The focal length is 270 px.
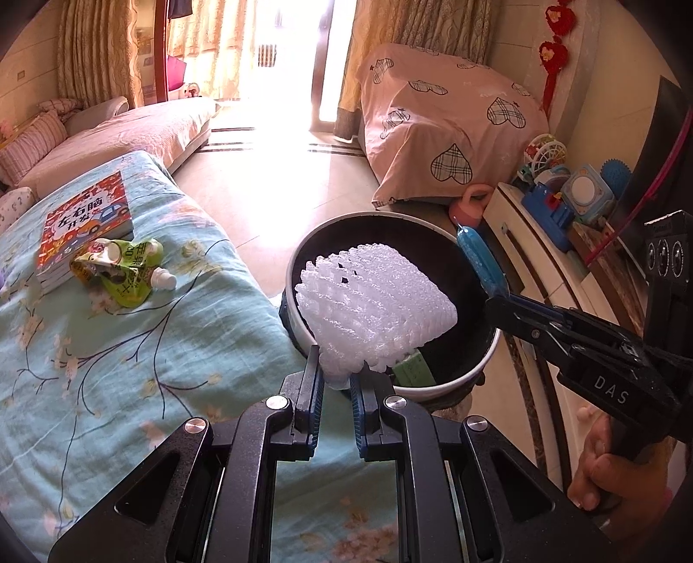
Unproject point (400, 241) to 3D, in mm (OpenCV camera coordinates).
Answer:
(80, -50, 308)

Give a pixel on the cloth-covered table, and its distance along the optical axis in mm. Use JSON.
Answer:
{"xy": [130, 367], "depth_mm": 169}

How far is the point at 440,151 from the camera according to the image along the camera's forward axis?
0.966m

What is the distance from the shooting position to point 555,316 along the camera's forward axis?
0.127m

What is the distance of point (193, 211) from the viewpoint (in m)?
0.302

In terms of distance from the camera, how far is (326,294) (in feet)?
0.349

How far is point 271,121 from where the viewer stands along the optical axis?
2.107m

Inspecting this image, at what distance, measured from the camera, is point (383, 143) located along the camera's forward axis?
1070 mm

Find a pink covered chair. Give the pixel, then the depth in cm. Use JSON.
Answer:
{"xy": [446, 143], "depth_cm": 94.0}

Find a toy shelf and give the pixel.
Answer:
(559, 203)

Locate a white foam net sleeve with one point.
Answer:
(373, 312)

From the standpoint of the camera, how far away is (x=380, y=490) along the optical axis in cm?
13.2

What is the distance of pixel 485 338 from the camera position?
210 millimetres

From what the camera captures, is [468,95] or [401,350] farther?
[468,95]

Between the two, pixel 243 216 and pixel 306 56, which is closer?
pixel 243 216

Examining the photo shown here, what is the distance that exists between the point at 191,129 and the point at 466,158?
58.45 inches

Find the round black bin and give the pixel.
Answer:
(450, 381)

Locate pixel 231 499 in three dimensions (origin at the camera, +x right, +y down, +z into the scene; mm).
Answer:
(-22, 47, 41)

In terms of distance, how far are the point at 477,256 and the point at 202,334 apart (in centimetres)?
20.7

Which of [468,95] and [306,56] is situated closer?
[468,95]

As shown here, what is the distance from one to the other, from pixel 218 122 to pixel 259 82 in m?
1.092

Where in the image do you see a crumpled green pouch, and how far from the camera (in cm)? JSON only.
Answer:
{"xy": [119, 271], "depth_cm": 20.4}

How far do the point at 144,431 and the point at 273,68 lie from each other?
11.620 ft
